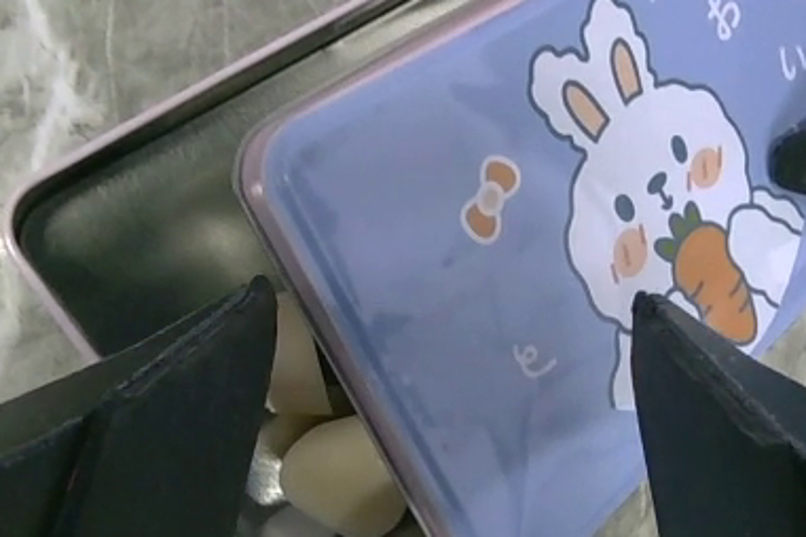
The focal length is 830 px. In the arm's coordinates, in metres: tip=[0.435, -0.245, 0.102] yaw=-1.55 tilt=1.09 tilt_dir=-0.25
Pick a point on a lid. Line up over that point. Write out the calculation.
Lid: pixel (470, 208)
Where the gripper would land: (419, 307)
Error right in the picture ≈ 0.011 m
Error up in the picture ≈ 0.021 m
Picture right, in the arm's axes = (cos(yaw), sin(yaw)) = (cos(-1.55), sin(-1.55)) = (0.021, -1.000)
Picture up, in the arm's axes = (-sin(yaw), cos(yaw)) = (1.000, 0.021)
Move = error right × picture right + error up × picture up = 0.011 × (0.021, -1.000) + 0.021 × (1.000, 0.021) = (0.021, -0.011) m
New position = tip + move = (0.435, -0.245) + (0.021, -0.011) = (0.456, -0.256) m
Distance to move = √(0.021² + (-0.011)²) = 0.024 m
Lined up before moving (within 0.02 m)? 0.024 ≥ 0.02, so no
